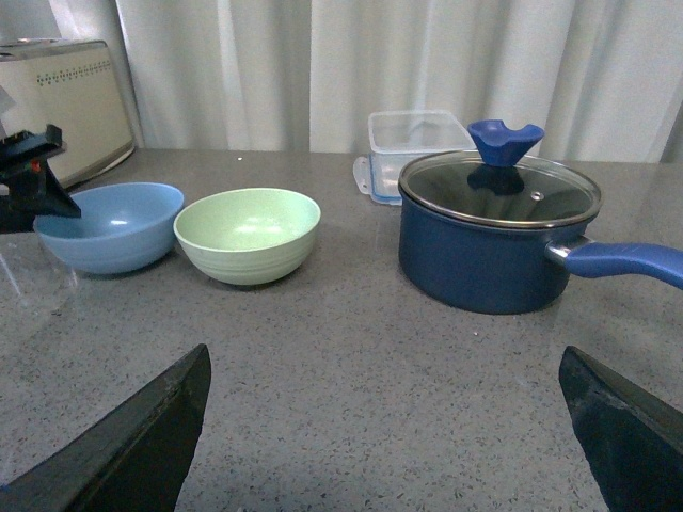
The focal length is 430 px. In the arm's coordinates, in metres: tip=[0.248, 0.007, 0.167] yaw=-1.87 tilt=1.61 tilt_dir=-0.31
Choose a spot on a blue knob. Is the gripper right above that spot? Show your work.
Blue knob: at (502, 146)
Spot straight below the gripper: below the picture
Offset right in the picture ~ 0.119 m
Offset up in the picture ~ 0.262 m
Picture right, in the arm's axes = (cos(yaw), sin(yaw)) = (cos(-1.87), sin(-1.87)) = (-0.295, -0.956)
Picture up, in the arm's axes = (-sin(yaw), cos(yaw)) = (0.956, -0.295)
Move = offset right * picture right + offset up * picture up = 0.119 * (-0.295, -0.956) + 0.262 * (0.956, -0.295) = (0.215, -0.191) m
Target = tip + move = (0.248, 0.007) + (0.215, -0.191) = (0.463, -0.184) m
Length of the move = sqrt(0.215**2 + (-0.191)**2) = 0.288 m
Lined up (within 0.02 m)? 0.288 >= 0.02, so no
